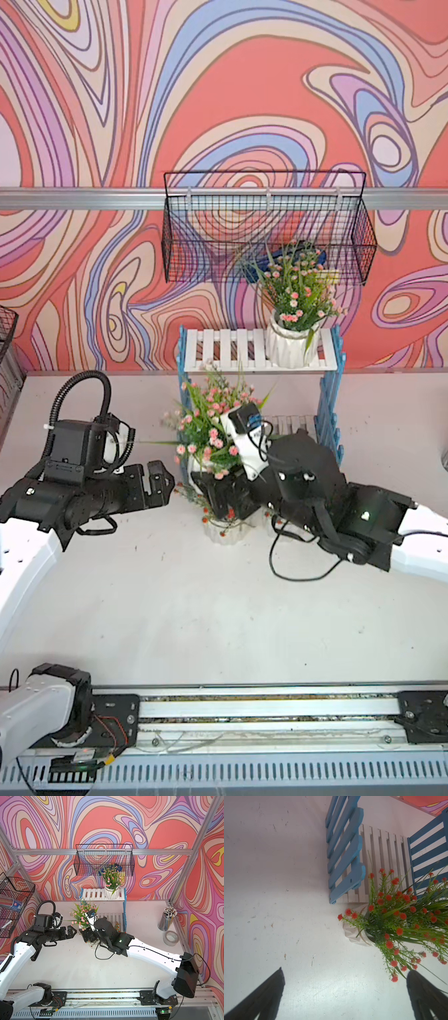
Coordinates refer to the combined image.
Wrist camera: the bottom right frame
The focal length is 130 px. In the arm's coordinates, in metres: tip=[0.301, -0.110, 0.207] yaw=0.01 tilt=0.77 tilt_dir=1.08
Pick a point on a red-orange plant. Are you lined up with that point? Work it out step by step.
Red-orange plant: at (397, 919)
Where the gripper would land if lowered vertically: (305, 948)
Gap right in the picture ~ 0.111 m
Gap up in the picture ~ 0.049 m
Picture right, in the arm's axes = (cos(yaw), sin(yaw)) = (cos(0.01), sin(0.01)) = (1.000, 0.010)
Picture up, in the arm's axes = (-sin(yaw), cos(yaw)) = (-0.010, 1.000)
Move = gap right * picture right + gap up * picture up = 0.111 * (1.000, 0.010) + 0.049 * (-0.010, 1.000) = (0.111, 0.050) m
New position = tip + move = (0.301, -0.110) + (0.111, 0.050) = (0.412, -0.060) m
Distance to move = sqrt(0.111**2 + 0.050**2) = 0.122 m
Lined up (within 0.02 m)? 0.122 >= 0.02, so no
